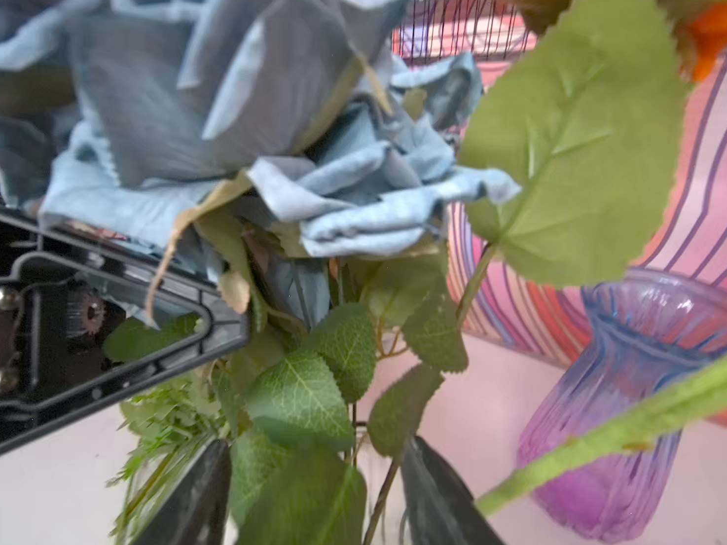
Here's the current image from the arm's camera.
Suppose the green leaf @ (577, 119) and the purple vase @ (666, 322) were shifted, keeping their distances from the camera, so it looked straight through both. Which would be in front, the purple vase @ (666, 322) or the green leaf @ (577, 119)?
Answer: the green leaf
Would turning the camera to the right make the purple vase @ (666, 322) drift toward the edge of the frame?
Answer: no
